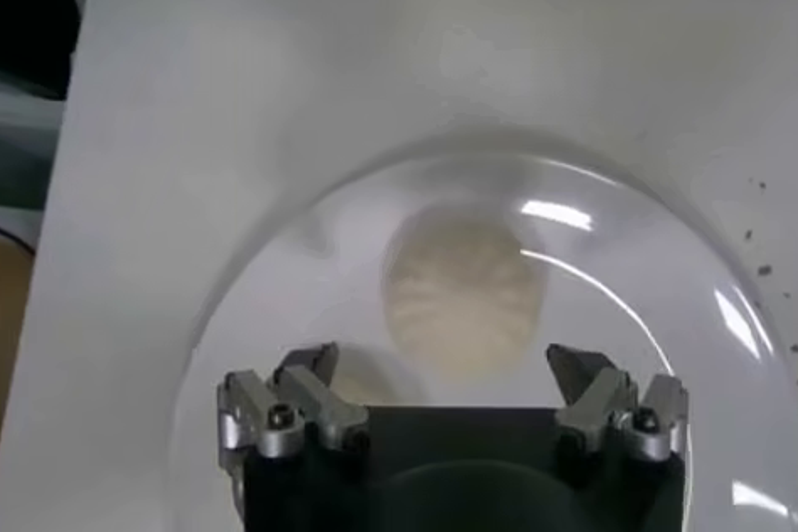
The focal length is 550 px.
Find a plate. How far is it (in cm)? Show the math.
Location: (645, 302)
Edges: (199, 340), (775, 340)
Apparent size = 775 − 199 = 576 px
Physical size ≈ 30.0 cm
Depth = focal length × physical size / apparent size = 550 × 30.0 / 576 = 28.6 cm
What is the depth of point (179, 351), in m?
0.294
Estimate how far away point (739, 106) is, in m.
0.327
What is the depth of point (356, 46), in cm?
32.1
